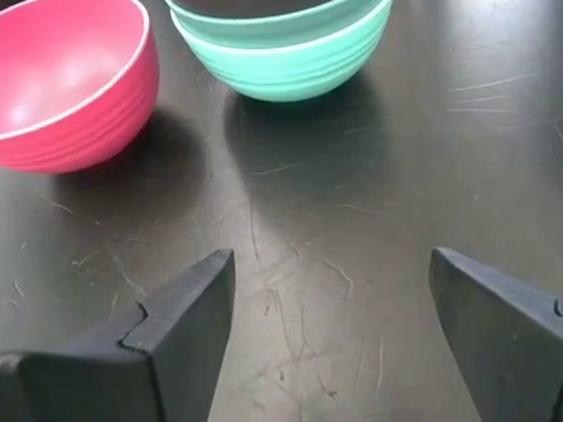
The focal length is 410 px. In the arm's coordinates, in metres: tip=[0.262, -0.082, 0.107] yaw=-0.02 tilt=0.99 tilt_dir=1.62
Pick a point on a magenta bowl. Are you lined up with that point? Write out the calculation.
Magenta bowl: pixel (34, 81)
Spot straight below the gripper: (342, 373)
Error right in the image ≈ -0.206 m
Error up in the image ≈ 0.191 m
Image right, in the arm's axes = (cos(yaw), sin(yaw)) = (cos(-0.02), sin(-0.02)) = (1.000, -0.020)
Image up, in the arm's axes = (-sin(yaw), cos(yaw)) = (0.020, 1.000)
Move = error right × image right + error up × image up = -0.206 × (1.000, -0.020) + 0.191 × (0.020, 1.000) = (-0.202, 0.195) m
Target = tip + move = (0.262, -0.082) + (-0.202, 0.195) = (0.060, 0.113) m
Length of the move = √((-0.202)² + 0.195²) = 0.281 m
Lined up (within 0.02 m)? 0.281 ≥ 0.02, so no
